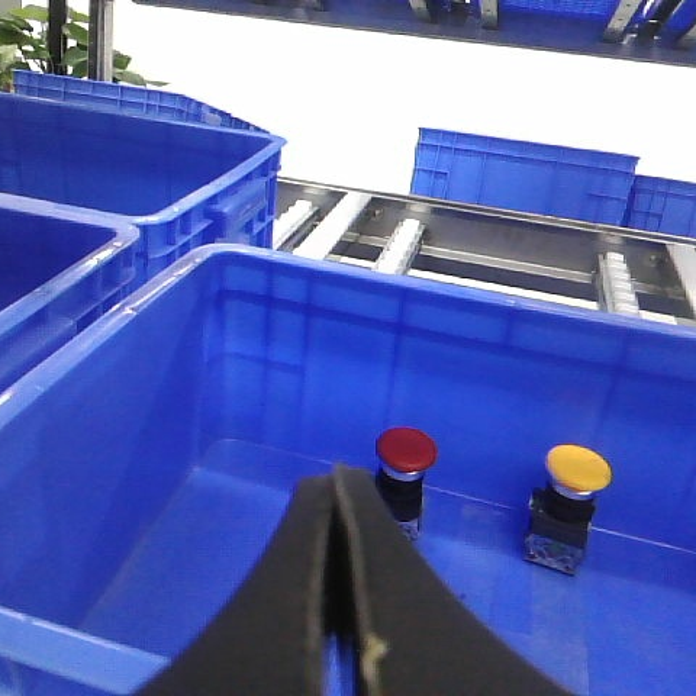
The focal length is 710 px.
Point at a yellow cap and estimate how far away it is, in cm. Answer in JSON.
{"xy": [577, 467], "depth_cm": 42.3}
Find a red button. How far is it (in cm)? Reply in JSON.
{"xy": [406, 450], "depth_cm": 43.0}
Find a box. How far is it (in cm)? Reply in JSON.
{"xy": [68, 540], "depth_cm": 35.6}
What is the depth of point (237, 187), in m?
0.635
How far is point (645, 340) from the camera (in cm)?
41.8
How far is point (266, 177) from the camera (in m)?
0.709
